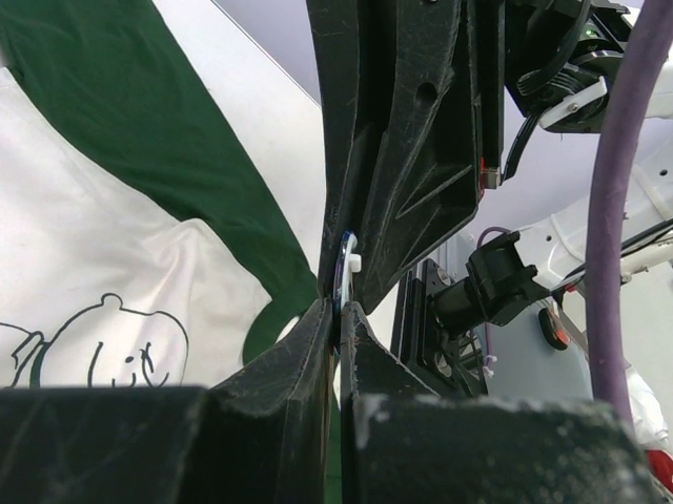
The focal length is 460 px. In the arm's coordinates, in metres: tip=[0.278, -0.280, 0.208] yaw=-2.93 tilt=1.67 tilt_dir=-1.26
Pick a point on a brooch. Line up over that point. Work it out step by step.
Brooch: at (341, 277)
Spot straight below the gripper: (100, 475)
Offset right in the image ≈ -0.002 m
Offset up in the image ≈ 0.011 m
Image right, in the arm's axes = (cos(yaw), sin(yaw)) = (cos(-2.93), sin(-2.93)) = (-0.978, -0.210)
Image up, in the arm's axes = (-sin(yaw), cos(yaw)) = (0.210, -0.978)
Move = offset right × image right + offset up × image up = -0.002 × (-0.978, -0.210) + 0.011 × (0.210, -0.978) = (0.004, -0.010) m
Goal = tip + move = (0.278, -0.280) + (0.004, -0.010) = (0.282, -0.290) m
Distance to move = √(0.004² + (-0.010)²) = 0.011 m
Already lined up (within 0.02 m)? 0.011 < 0.02, so yes
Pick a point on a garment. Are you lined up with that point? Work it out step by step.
Garment: at (38, 232)
Spot straight below the gripper: (100, 475)
Offset right in the image ≈ -0.096 m
Offset up in the image ≈ 0.124 m
Image right, in the arm's axes = (cos(yaw), sin(yaw)) = (cos(-2.93), sin(-2.93)) = (-0.978, -0.210)
Image up, in the arm's axes = (-sin(yaw), cos(yaw)) = (0.210, -0.978)
Move = offset right × image right + offset up × image up = -0.096 × (-0.978, -0.210) + 0.124 × (0.210, -0.978) = (0.120, -0.101) m
Goal = tip + move = (0.278, -0.280) + (0.120, -0.101) = (0.398, -0.381) m
Distance to move = √(0.120² + (-0.101)²) = 0.157 m
Lined up (within 0.02 m)? 0.157 ≥ 0.02, so no
